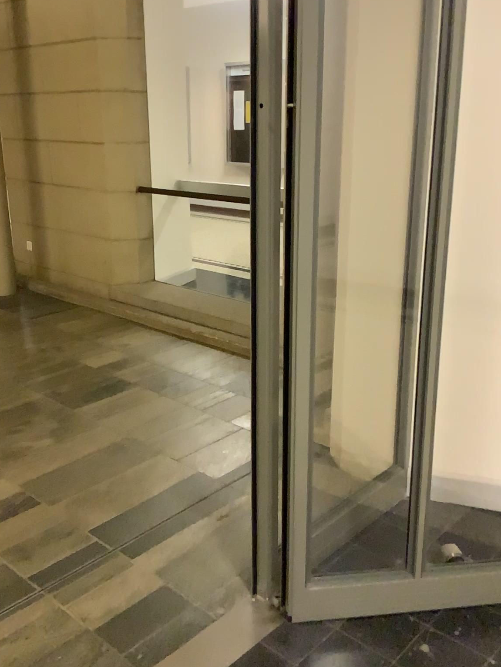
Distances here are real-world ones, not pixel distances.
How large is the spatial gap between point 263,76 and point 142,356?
2919 millimetres

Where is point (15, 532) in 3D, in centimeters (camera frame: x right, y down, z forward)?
(-89, 76, 265)

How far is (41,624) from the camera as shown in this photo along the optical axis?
2190 mm

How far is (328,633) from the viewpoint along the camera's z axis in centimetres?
217

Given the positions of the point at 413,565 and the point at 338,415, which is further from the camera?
the point at 413,565

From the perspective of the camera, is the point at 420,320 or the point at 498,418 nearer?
the point at 420,320

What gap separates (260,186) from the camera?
6.16ft

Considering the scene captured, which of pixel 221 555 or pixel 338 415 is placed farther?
pixel 221 555

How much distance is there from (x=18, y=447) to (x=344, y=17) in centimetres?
239

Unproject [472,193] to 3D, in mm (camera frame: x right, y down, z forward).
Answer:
(615, -389, 1923)

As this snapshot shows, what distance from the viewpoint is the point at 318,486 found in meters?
2.15

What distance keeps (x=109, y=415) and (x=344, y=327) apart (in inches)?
78.4

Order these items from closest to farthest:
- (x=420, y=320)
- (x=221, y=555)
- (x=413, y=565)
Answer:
(x=420, y=320) → (x=413, y=565) → (x=221, y=555)

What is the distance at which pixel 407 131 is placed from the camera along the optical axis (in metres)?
1.79

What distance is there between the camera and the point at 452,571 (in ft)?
7.49

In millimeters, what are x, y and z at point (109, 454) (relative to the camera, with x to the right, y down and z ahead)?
(-654, 563, 3241)

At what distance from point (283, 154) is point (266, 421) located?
0.78m

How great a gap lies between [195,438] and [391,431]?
4.92 feet

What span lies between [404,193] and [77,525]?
1.77 metres

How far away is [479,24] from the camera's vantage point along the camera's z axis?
2019mm

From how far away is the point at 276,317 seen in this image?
197 centimetres

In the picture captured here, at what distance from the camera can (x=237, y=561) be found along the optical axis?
8.17 feet

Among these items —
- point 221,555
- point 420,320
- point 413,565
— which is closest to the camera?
point 420,320
